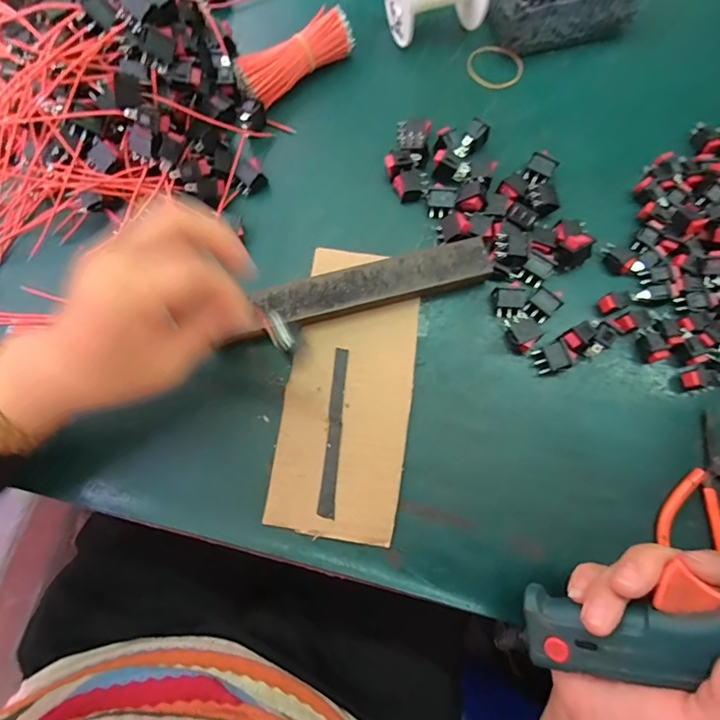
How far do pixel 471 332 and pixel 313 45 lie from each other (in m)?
0.260

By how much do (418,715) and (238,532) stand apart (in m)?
0.271

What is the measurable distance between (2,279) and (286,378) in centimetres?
23.0

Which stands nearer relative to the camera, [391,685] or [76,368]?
[76,368]

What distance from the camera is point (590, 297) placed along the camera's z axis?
331mm

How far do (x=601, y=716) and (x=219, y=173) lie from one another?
0.409 meters

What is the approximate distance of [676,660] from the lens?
20.7cm

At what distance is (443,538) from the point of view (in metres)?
0.286

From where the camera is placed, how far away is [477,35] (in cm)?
39.1

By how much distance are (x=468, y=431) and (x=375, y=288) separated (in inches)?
4.55

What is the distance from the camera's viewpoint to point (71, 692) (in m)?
0.335

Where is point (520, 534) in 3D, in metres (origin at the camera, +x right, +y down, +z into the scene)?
(0.100, 0.109, 0.281)

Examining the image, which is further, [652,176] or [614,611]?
[652,176]

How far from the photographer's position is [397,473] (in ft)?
0.970

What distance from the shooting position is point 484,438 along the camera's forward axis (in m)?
0.299

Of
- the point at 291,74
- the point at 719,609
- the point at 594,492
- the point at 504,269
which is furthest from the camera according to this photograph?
the point at 291,74

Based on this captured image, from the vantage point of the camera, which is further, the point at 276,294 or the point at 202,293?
the point at 276,294

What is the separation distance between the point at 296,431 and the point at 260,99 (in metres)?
0.262

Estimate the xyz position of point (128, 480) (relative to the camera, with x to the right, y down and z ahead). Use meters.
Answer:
(-0.155, 0.081, 0.302)

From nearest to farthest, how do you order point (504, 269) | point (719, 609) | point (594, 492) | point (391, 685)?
point (719, 609) → point (594, 492) → point (504, 269) → point (391, 685)

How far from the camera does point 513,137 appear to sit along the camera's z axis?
370 millimetres

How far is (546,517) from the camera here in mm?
282

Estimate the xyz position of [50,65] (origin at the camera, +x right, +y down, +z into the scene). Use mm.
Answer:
(-208, -198, 302)
